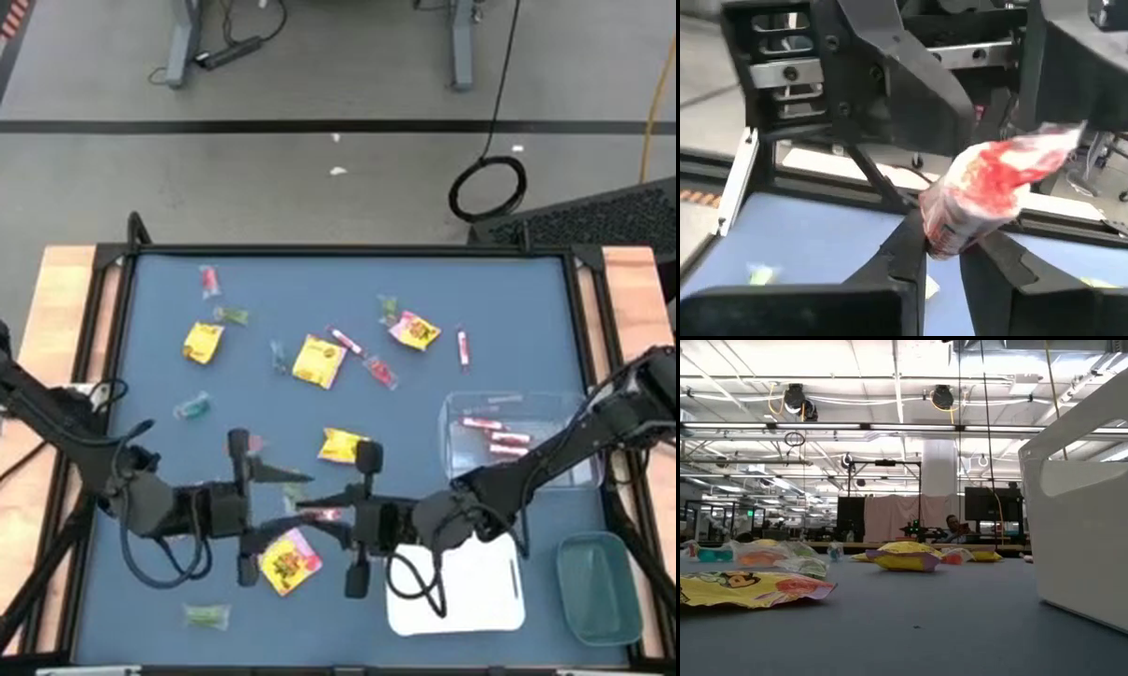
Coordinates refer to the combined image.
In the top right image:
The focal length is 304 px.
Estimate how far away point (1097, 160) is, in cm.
402.3
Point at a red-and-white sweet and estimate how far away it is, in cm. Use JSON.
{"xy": [989, 190], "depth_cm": 6.2}
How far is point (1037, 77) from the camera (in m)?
0.112
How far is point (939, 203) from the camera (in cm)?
7.4
